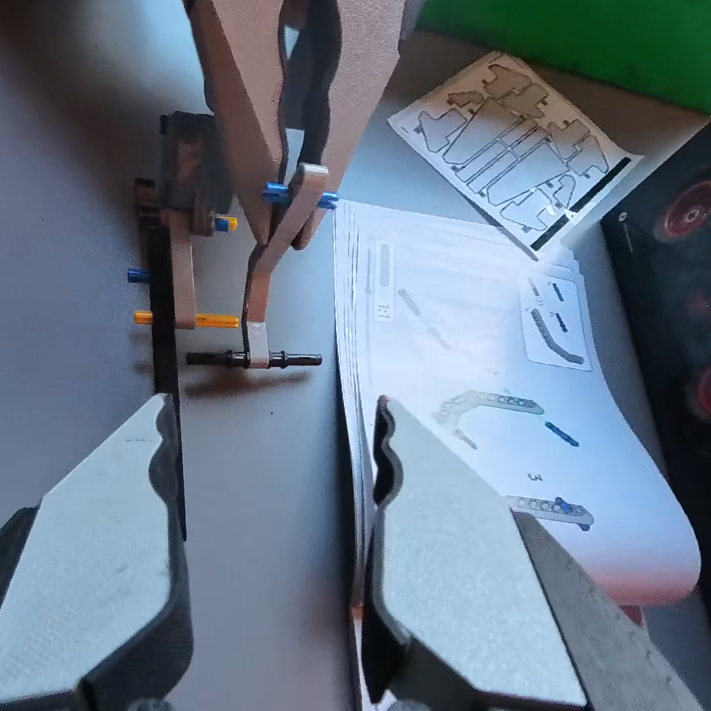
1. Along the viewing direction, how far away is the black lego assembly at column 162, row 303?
7.7 inches
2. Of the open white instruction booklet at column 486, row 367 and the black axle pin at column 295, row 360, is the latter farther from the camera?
no
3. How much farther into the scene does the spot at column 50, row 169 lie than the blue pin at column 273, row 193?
2.4 inches
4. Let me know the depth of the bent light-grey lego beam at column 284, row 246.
7.2 inches
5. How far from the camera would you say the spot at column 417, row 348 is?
9.4 inches
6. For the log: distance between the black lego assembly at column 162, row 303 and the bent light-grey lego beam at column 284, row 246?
2.2 inches
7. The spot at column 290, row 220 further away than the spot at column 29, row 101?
no
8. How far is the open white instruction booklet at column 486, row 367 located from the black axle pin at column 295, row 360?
3.7 inches
